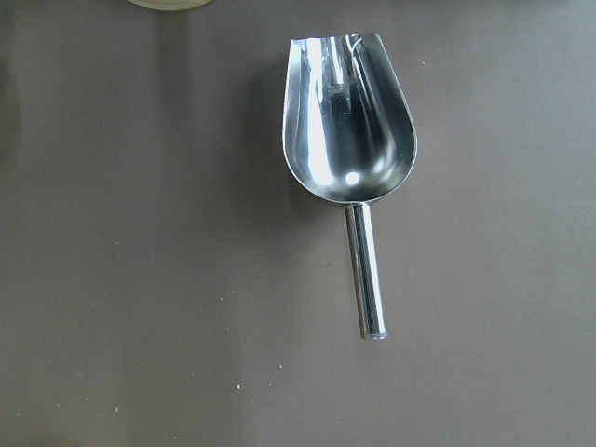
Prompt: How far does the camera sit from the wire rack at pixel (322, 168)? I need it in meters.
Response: no wire rack in view

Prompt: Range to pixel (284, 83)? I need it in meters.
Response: roughly 0.351 m

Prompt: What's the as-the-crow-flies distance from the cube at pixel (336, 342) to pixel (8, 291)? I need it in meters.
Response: can't see any cube

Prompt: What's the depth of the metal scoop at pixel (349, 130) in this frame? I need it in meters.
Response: roughly 0.328 m

